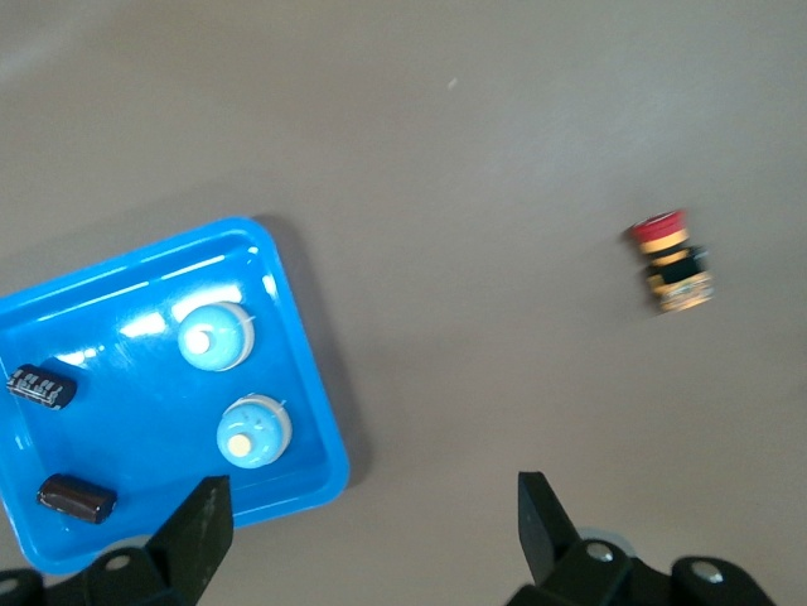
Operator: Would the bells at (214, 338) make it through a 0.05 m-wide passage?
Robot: no
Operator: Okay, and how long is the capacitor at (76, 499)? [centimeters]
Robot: 6.7 cm
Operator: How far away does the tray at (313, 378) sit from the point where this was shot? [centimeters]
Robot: 42.1 cm
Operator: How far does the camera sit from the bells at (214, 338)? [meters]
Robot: 0.417 m
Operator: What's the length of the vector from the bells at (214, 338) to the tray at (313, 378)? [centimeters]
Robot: 9.0 cm
